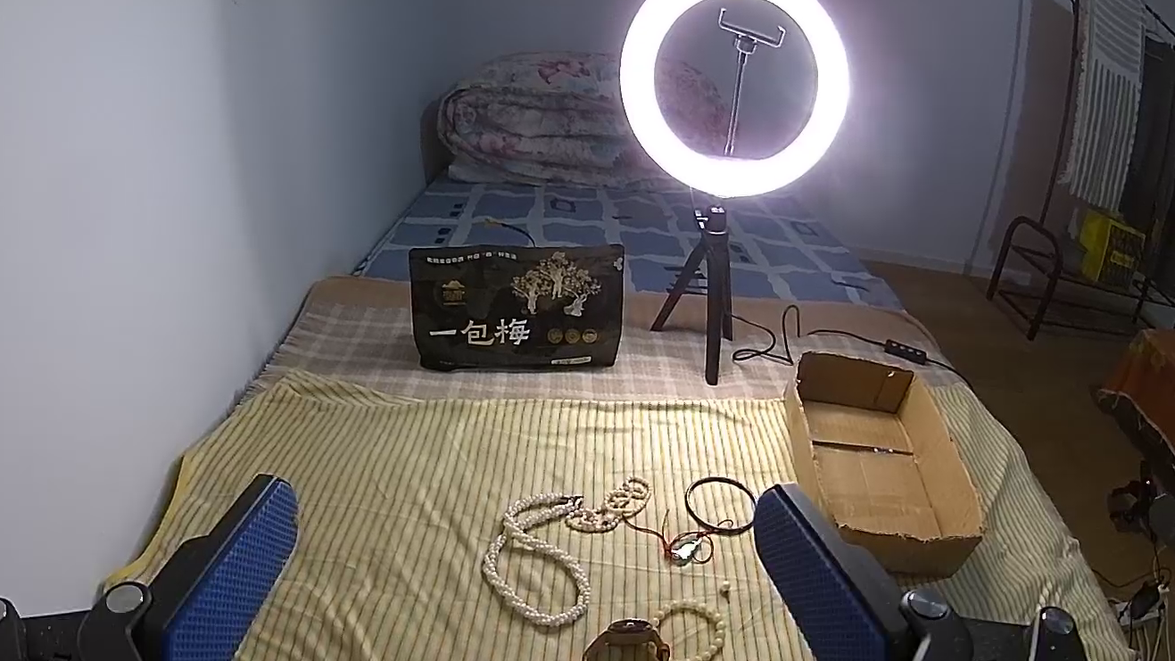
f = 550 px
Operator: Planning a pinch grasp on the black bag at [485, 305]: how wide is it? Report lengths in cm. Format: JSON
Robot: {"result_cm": 14.2}
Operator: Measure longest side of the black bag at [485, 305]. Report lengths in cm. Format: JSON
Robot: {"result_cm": 23.9}
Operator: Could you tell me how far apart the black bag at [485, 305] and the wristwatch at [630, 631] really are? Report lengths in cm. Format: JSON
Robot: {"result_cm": 38.3}
